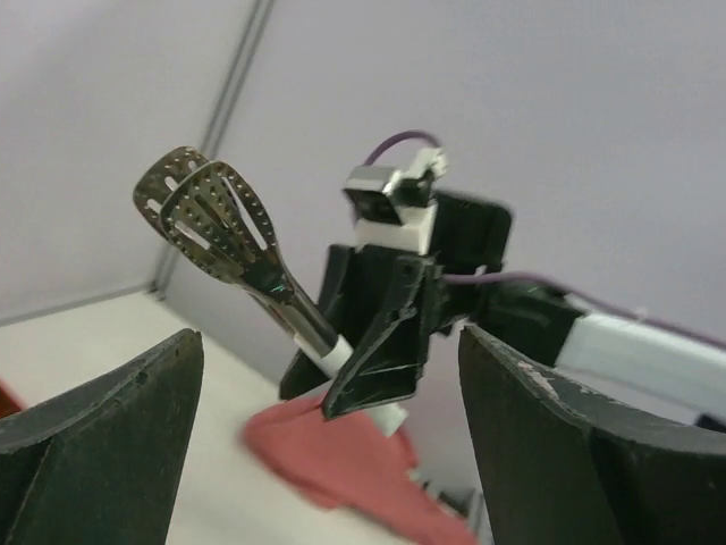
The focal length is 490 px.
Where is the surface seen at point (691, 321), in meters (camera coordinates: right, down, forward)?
(0.468, 0.071, 0.723)

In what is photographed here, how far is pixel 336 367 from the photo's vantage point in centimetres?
31.9

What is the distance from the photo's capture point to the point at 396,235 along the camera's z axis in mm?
363

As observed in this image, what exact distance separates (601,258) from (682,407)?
1.162ft

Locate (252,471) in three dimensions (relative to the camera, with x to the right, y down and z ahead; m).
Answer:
(-0.150, 0.268, 0.651)

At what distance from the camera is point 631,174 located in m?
0.72

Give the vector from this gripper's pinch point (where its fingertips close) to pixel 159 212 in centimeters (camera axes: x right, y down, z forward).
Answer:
(-8.5, -4.7, 7.5)

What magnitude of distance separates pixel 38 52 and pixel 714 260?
91.3 centimetres

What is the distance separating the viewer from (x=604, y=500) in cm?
7.0

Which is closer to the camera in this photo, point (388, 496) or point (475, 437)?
point (475, 437)

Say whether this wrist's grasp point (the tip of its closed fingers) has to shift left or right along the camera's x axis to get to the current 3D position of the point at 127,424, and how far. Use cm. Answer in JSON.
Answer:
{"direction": "left", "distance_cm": 3.5}

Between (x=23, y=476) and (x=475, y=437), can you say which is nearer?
(x=23, y=476)

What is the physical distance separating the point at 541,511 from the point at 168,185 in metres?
0.20

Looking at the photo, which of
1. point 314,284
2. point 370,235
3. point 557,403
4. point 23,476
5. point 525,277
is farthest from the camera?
point 314,284

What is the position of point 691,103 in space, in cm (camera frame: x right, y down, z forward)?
(44.1, -22.7, 68.1)

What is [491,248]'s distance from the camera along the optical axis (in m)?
0.41

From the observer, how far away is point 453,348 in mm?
835

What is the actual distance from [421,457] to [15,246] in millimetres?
732

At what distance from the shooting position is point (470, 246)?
409 millimetres

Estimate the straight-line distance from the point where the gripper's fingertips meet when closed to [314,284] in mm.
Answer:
749

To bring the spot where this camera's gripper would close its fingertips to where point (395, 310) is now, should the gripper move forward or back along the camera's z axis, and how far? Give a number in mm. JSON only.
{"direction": "forward", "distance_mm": 184}

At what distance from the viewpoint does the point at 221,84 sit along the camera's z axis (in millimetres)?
870

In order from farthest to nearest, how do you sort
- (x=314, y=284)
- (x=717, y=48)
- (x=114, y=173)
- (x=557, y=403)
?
(x=314, y=284) > (x=114, y=173) > (x=717, y=48) > (x=557, y=403)

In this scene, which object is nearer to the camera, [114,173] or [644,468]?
[644,468]

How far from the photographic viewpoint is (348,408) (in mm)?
313

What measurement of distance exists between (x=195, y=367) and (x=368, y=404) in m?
0.20

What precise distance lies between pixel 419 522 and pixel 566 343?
0.41m
